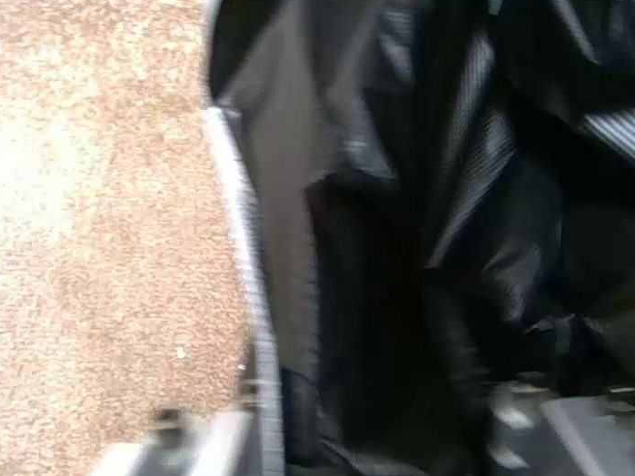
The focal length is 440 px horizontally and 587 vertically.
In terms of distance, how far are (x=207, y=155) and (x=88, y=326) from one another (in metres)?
0.142

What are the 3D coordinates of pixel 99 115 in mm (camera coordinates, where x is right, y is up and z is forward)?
(-193, 81, 405)

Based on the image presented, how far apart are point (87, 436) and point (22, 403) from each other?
2.13 inches

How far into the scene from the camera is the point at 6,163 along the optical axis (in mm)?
391

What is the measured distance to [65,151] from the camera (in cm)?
39.5

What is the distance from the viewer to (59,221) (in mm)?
377

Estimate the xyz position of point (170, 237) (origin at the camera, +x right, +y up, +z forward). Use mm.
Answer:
(-122, 0, 374)

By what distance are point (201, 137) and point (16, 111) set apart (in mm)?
165

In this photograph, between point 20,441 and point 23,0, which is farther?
point 23,0

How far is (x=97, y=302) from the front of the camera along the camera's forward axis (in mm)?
358

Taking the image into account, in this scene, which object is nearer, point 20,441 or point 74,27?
point 20,441

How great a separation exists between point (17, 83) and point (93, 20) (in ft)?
0.259

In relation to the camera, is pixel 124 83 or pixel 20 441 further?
pixel 124 83

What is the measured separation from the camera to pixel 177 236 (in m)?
0.374

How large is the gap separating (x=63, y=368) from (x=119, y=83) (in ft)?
0.640

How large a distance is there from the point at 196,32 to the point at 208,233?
6.12 inches

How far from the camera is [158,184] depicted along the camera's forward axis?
388 mm

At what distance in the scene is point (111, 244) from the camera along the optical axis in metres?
0.371

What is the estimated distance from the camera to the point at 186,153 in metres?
0.396

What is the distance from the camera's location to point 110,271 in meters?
0.365

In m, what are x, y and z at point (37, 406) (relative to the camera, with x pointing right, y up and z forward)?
(-0.210, -0.095, 0.335)
